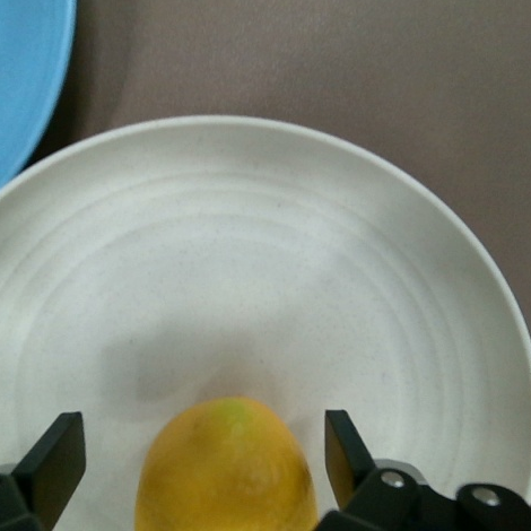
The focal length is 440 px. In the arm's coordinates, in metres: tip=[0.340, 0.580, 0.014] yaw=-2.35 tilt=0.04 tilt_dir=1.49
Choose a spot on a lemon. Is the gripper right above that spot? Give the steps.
Lemon: at (225, 469)
Going straight down, the gripper lands at: (204, 420)
Gap right in the picture ≈ 0.009 m
Gap up in the picture ≈ 0.003 m
Picture right, in the arm's axes = (cos(yaw), sin(yaw)) = (cos(-2.35), sin(-2.35)) = (-0.703, -0.711)
Picture up, in the arm's axes = (-sin(yaw), cos(yaw)) = (0.711, -0.703)
Move = gap right × picture right + gap up × picture up = 0.009 × (-0.703, -0.711) + 0.003 × (0.711, -0.703) = (-0.004, -0.009) m
Goal = tip + move = (0.340, 0.580) + (-0.004, -0.009) = (0.336, 0.571) m
Distance to move = √((-0.004)² + (-0.009)²) = 0.010 m
Lined up (within 0.02 m)? 0.010 < 0.02, so yes
